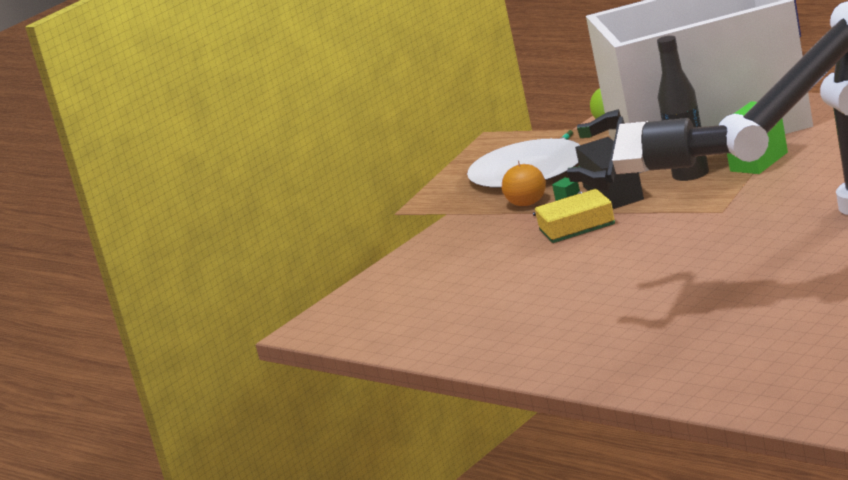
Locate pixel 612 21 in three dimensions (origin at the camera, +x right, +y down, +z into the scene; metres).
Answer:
(0.317, -0.368, 3.429)

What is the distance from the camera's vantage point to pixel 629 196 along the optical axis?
3214mm

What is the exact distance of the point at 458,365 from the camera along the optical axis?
2829mm

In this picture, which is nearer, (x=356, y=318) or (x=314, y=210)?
(x=356, y=318)

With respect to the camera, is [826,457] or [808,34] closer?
[826,457]

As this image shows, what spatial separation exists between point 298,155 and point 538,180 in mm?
454

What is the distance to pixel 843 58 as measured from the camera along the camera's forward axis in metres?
2.917

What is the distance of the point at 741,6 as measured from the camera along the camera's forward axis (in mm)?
3456

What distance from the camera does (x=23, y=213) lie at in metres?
5.858

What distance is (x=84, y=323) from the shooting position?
5005 mm

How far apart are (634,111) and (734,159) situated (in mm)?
182

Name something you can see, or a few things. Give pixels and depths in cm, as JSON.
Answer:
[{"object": "plate", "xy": [530, 152], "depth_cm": 350.5}]

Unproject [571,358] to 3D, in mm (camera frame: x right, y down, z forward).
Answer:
(201, 161, 2773)

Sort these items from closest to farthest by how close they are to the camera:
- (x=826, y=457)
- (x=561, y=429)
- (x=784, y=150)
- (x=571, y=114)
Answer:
(x=826, y=457)
(x=784, y=150)
(x=561, y=429)
(x=571, y=114)

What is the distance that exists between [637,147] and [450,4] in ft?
3.370

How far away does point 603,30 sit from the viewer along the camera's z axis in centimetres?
333.9

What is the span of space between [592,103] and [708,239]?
1.891ft

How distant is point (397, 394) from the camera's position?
3.741m
